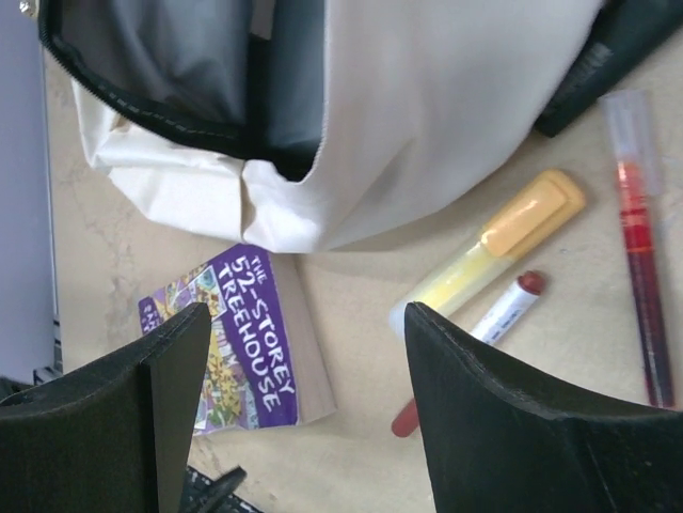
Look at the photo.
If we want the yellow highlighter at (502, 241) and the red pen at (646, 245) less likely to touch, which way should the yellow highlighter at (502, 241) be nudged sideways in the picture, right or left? left
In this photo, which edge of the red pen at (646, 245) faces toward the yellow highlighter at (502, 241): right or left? left
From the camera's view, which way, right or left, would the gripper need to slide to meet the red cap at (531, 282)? right
